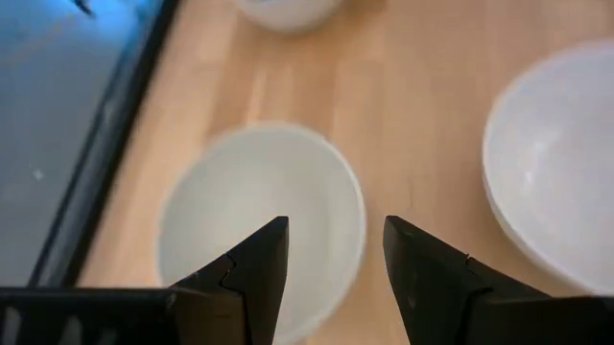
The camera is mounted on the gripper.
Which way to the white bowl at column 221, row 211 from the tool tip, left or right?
The answer is left.
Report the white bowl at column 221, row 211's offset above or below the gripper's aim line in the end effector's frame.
You'd move 6.1 cm down.
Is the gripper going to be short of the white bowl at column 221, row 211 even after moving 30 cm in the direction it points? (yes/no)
no
